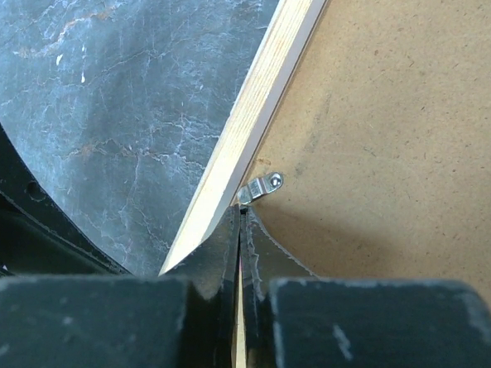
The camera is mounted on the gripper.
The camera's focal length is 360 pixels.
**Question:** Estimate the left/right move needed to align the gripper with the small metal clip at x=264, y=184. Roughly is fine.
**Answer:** 1 cm right

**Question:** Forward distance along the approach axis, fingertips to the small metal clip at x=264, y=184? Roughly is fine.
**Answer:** 1 cm

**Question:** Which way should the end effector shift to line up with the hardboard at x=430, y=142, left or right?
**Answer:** Right

